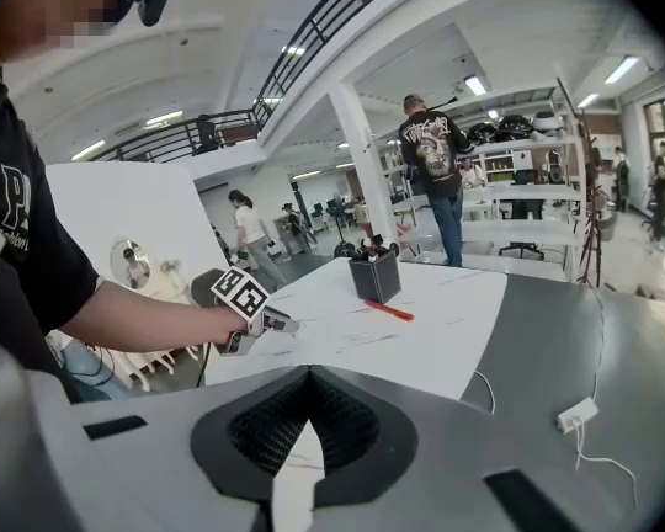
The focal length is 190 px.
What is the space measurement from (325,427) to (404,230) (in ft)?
9.309

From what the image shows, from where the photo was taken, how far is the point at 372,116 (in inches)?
130.04

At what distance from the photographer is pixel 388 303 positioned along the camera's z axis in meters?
0.459

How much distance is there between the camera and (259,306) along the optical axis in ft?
1.051

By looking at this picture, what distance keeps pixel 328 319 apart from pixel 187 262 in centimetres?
214.0

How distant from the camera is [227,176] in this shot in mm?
3802

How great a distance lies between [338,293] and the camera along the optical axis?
1.938 ft

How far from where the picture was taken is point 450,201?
57.10 inches

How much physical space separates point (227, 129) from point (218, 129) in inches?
7.57

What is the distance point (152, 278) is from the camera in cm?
150.4

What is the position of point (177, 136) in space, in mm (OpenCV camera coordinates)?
(-3186, -2866, 2749)

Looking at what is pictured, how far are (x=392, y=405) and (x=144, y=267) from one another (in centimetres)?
250.4

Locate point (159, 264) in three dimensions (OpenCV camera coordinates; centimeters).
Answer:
(-191.0, -5.0, 157.0)

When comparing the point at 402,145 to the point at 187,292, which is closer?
the point at 402,145

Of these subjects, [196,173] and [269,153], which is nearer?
[196,173]

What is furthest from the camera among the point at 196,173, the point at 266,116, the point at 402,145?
the point at 266,116

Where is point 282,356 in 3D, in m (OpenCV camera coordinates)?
(-0.110, 0.205, 0.381)

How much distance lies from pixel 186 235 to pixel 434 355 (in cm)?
245.8

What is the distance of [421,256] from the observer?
105.87 inches

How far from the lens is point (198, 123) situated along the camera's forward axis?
2.879 meters

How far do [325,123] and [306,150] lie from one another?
4.018 ft

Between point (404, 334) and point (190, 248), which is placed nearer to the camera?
point (404, 334)

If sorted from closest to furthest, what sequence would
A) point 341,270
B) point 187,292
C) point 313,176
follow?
point 341,270 → point 187,292 → point 313,176
